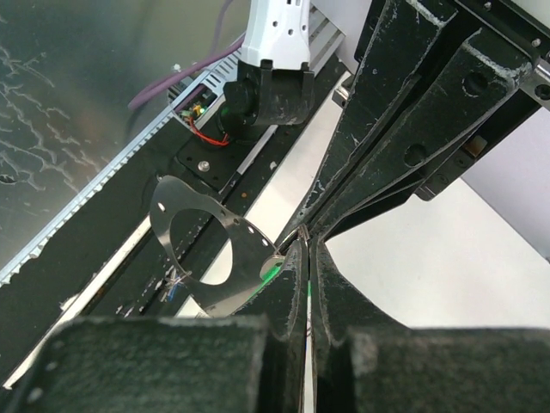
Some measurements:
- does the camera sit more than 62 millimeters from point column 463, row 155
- Yep
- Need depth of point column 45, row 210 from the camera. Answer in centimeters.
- 40.7 centimeters
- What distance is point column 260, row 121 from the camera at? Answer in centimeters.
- 41.5 centimeters
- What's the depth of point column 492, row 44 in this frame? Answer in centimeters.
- 10.5 centimeters
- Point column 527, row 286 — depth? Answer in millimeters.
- 707 millimeters
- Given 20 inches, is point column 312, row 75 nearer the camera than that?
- Yep
